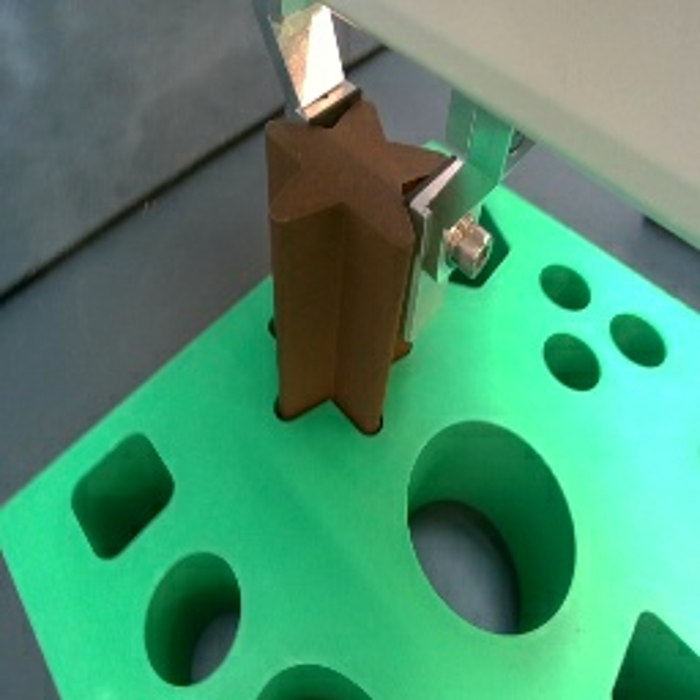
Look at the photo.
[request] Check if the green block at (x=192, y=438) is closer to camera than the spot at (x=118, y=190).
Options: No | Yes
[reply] Yes
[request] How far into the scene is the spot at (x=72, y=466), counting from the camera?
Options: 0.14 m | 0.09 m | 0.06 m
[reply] 0.14 m
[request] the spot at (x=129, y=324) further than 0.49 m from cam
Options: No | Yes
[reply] No
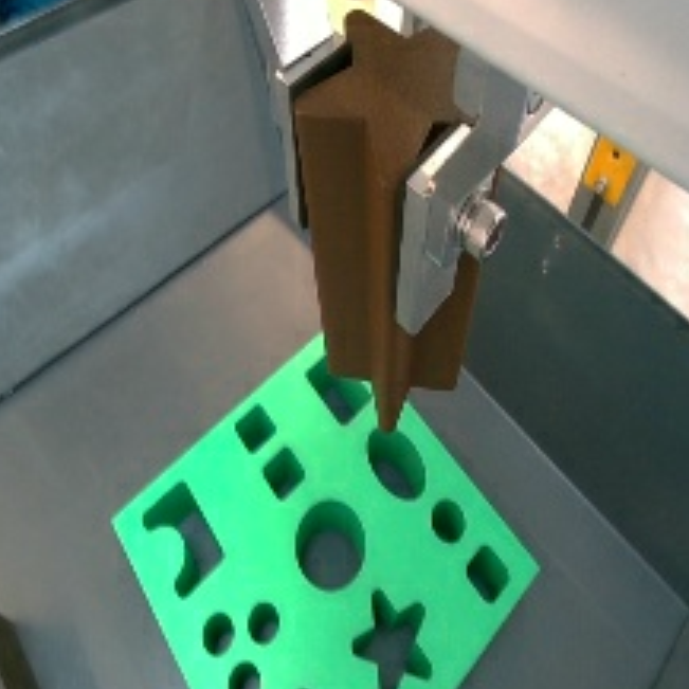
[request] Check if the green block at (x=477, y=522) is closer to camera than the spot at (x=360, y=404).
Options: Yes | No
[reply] Yes
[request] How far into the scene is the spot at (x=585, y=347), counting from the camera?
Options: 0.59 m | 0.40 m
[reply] 0.40 m
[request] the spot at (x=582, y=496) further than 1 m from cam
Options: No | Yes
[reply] No
